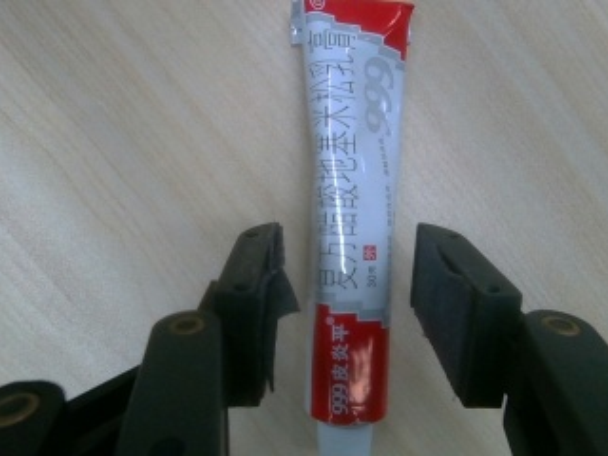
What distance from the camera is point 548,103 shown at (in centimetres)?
12.3

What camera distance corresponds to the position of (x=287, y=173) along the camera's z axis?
0.399 ft

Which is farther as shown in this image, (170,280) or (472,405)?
(170,280)

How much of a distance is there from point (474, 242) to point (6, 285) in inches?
5.46

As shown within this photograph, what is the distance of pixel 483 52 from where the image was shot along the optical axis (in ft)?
0.400

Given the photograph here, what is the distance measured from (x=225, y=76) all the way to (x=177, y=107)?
1.6cm

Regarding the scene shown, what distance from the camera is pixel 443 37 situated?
121mm

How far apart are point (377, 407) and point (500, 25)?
115 mm

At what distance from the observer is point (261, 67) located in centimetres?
12.0

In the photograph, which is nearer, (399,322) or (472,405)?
(472,405)

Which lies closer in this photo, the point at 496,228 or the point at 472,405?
the point at 472,405

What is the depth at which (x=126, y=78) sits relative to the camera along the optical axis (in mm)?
119

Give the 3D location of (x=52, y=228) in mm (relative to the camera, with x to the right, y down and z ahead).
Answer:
(-73, 0, 120)

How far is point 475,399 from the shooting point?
7.2cm

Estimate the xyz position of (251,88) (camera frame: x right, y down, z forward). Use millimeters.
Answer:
(-15, -41, 120)

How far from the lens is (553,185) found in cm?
12.5

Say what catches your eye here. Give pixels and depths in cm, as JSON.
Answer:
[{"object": "table", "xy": [50, 143], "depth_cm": 11.9}]

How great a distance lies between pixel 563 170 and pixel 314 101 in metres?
0.080
